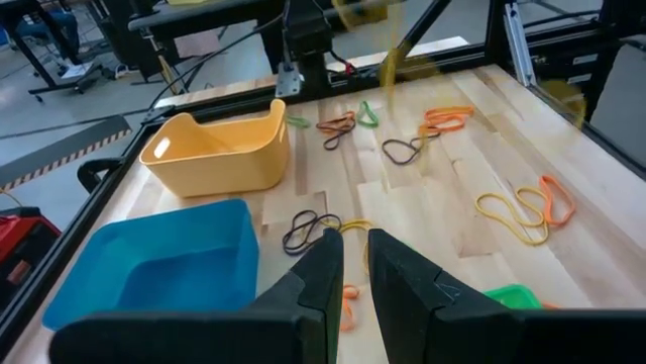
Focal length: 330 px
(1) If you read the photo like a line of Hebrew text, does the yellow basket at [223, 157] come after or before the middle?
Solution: after
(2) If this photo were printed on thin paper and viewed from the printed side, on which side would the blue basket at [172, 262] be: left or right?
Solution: left
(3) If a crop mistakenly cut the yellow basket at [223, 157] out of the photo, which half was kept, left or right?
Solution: right
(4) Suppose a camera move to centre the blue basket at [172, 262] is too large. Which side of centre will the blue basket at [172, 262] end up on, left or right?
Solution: right
